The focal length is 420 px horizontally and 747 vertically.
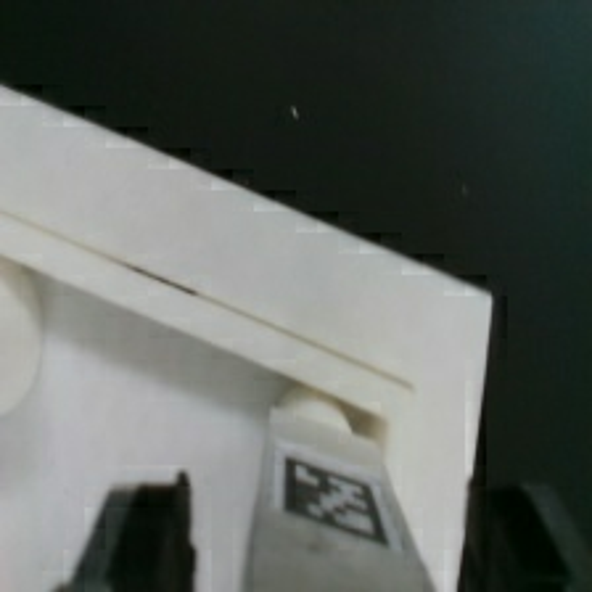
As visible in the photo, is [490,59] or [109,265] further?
[490,59]

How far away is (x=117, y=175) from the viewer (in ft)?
0.40

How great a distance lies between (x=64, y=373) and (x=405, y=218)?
0.12m

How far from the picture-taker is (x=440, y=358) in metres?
0.12

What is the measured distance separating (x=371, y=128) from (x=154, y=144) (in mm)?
79

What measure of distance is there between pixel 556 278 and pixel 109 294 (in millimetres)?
155

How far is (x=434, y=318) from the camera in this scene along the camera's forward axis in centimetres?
12.5

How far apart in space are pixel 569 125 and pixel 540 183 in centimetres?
1.7

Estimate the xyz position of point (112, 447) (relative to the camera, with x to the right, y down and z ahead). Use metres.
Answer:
(-0.066, 0.031, 0.147)

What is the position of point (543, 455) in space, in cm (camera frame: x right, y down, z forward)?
(9.1, 3.5, 15.6)

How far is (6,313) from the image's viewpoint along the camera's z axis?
0.13 meters

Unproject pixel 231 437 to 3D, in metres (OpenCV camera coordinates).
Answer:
(-0.025, 0.029, 0.149)

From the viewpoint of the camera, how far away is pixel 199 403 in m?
0.15

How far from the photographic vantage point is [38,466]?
146 mm

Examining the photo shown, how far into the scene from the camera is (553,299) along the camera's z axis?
6.14 inches

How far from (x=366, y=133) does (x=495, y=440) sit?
0.263ft

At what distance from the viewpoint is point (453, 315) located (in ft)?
0.41

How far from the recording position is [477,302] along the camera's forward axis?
0.13 m

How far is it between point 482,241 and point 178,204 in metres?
0.11

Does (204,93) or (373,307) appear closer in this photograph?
(373,307)

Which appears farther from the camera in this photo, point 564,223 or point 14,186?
point 564,223
